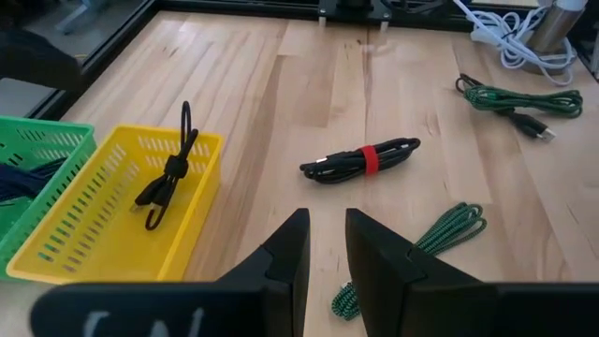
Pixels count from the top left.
From the viewpoint of this photo, the spot at pixel column 282, row 75 is 442 millimetres away.
From the viewpoint of this photo, the spot at pixel column 397, row 161 is 329 millimetres away.
From the viewpoint of this photo, the spot at pixel column 361, row 82 is 431 millimetres away.
From the viewpoint of this photo, the spot at pixel column 577, row 95 is 386 millimetres away.
From the viewpoint of this photo, the spot at pixel column 380, row 251 is 72 millimetres away.
From the viewpoint of this photo, the spot at pixel column 407, row 265 is 65 millimetres away.
